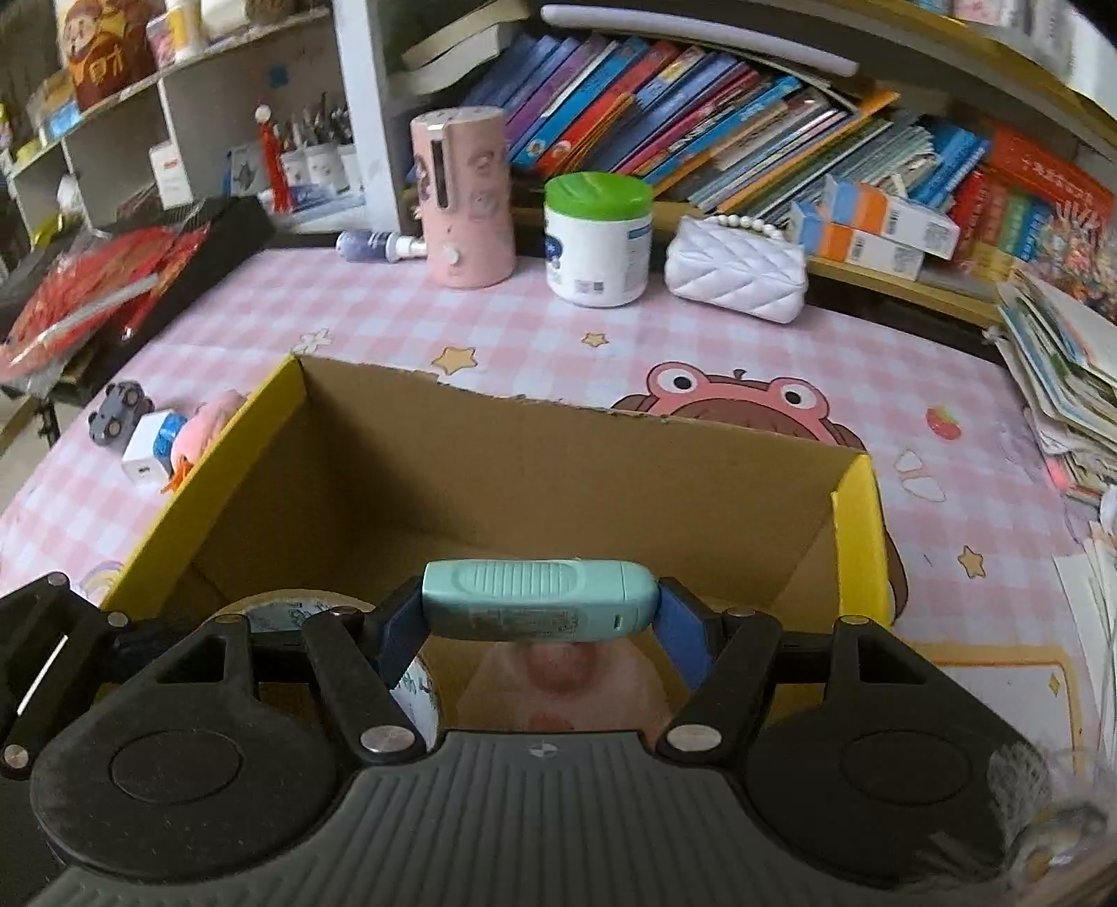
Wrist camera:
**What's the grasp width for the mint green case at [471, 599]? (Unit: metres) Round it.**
about 0.02 metres

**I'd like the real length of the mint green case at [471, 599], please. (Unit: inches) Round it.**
about 2 inches

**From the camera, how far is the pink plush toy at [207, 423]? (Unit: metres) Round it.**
about 0.28 metres

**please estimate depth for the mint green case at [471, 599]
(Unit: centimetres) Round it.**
about 12 centimetres

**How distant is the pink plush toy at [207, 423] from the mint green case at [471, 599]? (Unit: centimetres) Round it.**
about 25 centimetres

